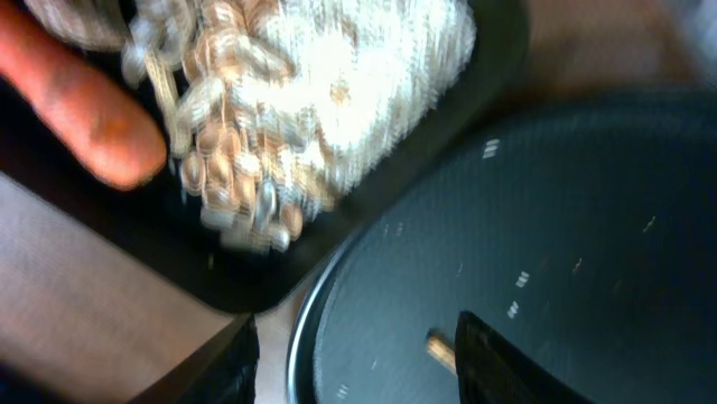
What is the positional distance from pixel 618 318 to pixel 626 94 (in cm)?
13.9

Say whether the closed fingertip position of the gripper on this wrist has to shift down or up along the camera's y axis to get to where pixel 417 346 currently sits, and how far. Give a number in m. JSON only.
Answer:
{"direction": "down", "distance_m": 0.059}

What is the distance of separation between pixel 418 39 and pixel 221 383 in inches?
5.92

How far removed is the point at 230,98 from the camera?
176 millimetres

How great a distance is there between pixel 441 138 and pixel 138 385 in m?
0.255

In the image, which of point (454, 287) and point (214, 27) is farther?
point (454, 287)

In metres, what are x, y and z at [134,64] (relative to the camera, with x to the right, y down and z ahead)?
(-0.104, -0.064, 0.167)

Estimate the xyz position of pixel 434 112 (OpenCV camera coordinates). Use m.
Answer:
(0.035, -0.042, 0.172)

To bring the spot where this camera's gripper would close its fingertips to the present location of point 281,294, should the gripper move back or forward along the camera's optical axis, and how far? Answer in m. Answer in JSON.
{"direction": "forward", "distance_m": 0.089}

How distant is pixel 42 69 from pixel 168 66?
48 mm

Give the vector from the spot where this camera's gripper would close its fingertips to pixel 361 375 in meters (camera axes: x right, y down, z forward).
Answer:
(0.002, 0.082, 0.148)

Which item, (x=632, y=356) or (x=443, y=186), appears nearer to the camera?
(x=443, y=186)

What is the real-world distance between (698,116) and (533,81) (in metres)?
0.086

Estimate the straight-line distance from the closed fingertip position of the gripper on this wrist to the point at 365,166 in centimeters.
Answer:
10.5

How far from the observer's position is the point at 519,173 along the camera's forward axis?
0.623ft

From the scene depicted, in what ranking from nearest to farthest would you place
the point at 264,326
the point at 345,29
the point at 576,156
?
the point at 345,29
the point at 576,156
the point at 264,326

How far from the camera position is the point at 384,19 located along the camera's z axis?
158mm

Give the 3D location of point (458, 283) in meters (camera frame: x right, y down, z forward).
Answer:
(0.059, 0.048, 0.216)

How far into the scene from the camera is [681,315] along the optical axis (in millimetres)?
231

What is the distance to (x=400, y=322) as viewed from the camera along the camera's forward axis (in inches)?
8.97

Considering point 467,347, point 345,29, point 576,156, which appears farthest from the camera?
point 576,156

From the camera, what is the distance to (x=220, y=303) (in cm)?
17.9

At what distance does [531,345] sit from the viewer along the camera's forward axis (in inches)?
9.31

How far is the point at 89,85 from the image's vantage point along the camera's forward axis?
0.155 metres

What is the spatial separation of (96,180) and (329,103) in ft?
0.406

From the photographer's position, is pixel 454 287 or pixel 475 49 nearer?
pixel 475 49

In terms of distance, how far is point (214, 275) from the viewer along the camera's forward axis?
0.627 feet
